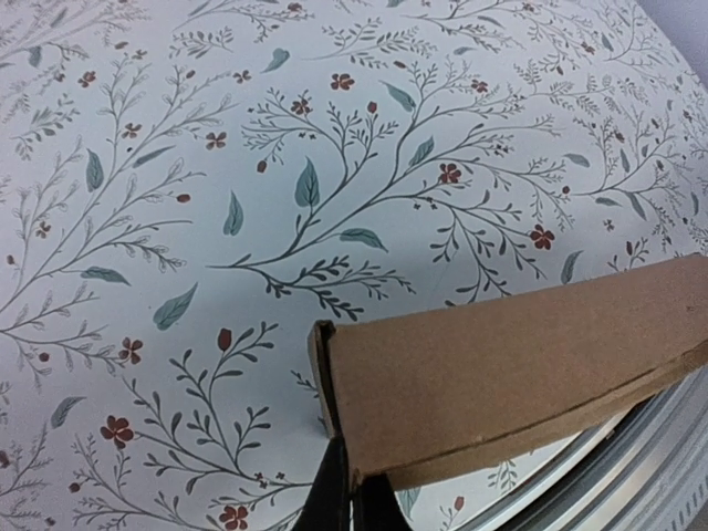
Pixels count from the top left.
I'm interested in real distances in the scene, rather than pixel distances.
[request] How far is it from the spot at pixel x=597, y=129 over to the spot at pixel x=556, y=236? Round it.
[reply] 5in
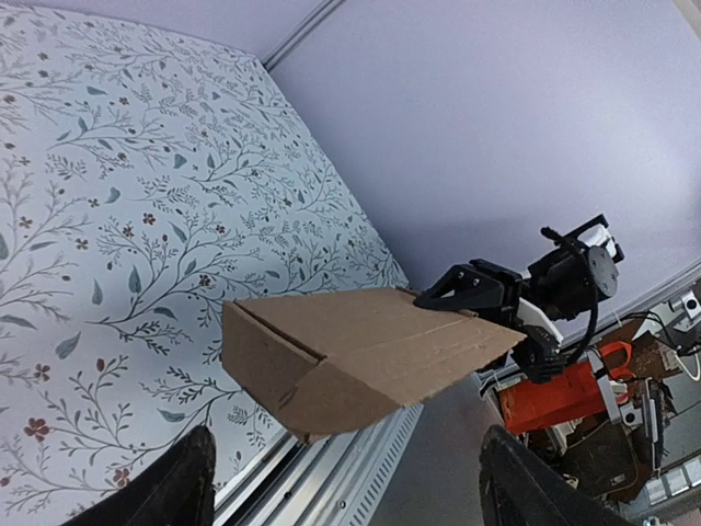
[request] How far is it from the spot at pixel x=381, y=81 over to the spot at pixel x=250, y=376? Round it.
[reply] 32in
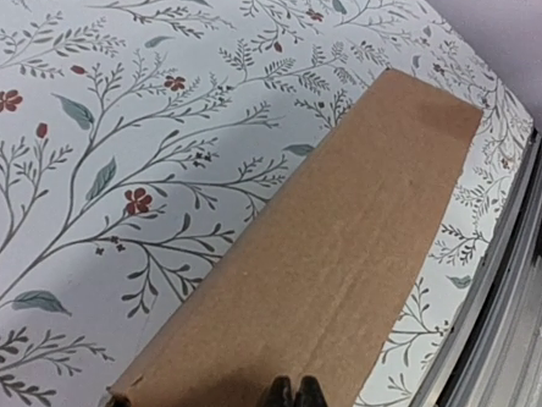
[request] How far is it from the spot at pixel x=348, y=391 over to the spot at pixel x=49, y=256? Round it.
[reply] 6in
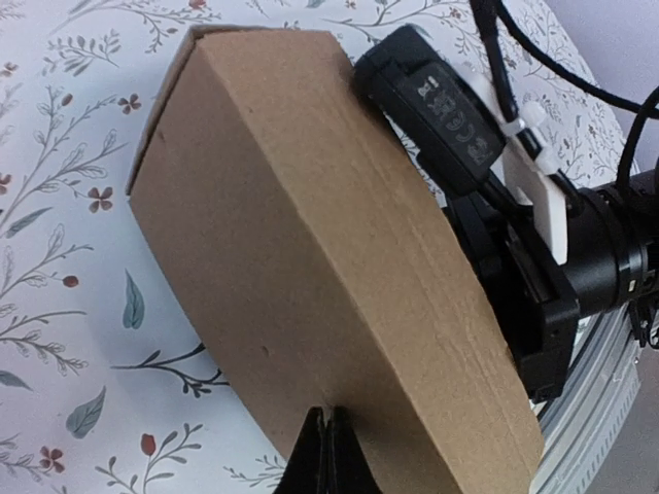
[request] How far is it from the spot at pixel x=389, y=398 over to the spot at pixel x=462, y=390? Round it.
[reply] 1in
